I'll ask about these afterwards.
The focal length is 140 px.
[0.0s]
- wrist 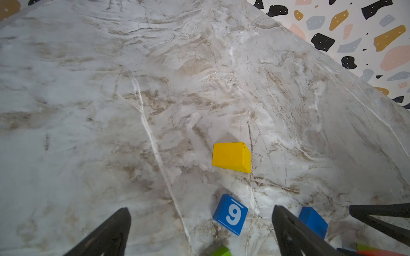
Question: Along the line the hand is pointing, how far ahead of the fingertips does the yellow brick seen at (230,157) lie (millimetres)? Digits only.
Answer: 89

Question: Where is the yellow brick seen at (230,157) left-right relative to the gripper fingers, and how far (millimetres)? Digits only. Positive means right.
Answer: 37

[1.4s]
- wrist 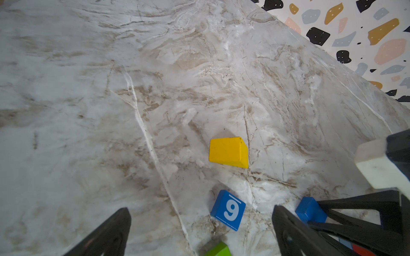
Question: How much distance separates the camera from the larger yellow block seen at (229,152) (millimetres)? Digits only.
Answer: 179

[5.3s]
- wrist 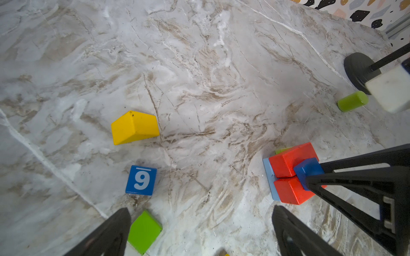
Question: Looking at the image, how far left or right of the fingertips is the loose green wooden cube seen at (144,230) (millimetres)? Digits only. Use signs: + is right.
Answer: -63

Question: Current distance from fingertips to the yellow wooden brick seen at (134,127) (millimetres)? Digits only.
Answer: 126

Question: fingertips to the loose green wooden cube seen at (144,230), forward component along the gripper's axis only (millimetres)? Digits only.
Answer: 37

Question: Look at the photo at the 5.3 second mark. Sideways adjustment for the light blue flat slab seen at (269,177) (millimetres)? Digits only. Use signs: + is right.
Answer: 108

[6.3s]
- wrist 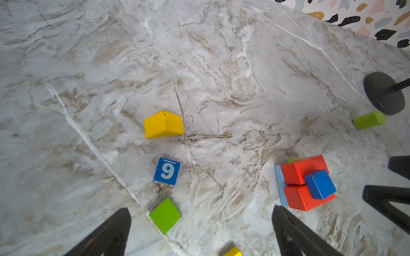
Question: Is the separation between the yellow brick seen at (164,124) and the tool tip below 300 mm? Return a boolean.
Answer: true

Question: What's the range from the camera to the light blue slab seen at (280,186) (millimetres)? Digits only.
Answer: 242

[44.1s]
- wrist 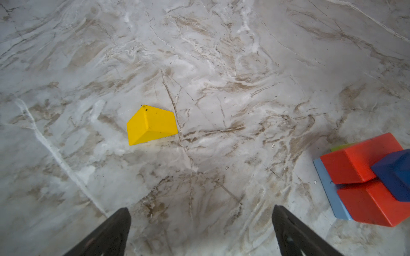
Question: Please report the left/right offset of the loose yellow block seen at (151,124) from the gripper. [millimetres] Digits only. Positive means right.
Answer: -52

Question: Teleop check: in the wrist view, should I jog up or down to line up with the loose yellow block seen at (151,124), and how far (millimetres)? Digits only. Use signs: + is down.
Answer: -29

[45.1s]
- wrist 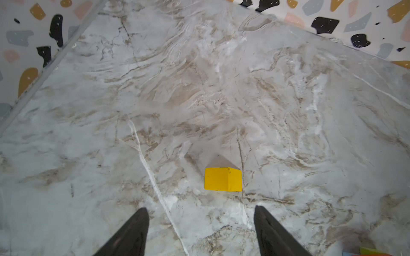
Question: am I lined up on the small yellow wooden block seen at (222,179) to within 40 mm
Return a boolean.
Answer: false

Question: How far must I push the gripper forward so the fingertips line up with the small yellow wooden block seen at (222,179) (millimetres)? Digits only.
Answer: 91

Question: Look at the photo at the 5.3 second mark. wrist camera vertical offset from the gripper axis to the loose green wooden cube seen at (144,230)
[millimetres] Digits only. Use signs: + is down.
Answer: 71

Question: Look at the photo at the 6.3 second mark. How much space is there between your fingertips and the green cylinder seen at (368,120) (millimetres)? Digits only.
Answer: 424

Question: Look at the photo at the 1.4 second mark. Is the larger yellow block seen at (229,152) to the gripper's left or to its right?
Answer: right

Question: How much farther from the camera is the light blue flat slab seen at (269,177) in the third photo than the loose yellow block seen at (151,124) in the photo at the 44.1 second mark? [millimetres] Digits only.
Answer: 74

